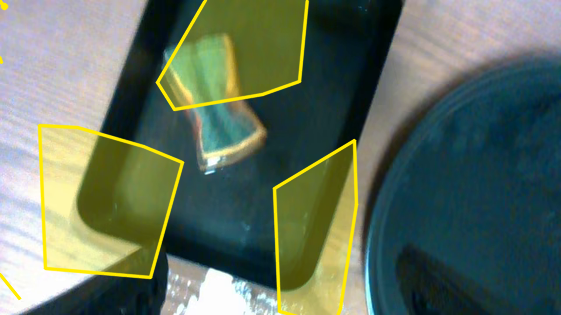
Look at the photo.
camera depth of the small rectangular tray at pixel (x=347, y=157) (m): 0.232
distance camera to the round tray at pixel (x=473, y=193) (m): 0.260
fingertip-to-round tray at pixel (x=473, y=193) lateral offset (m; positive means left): -0.177
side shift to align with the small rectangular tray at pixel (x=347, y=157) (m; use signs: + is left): -0.053
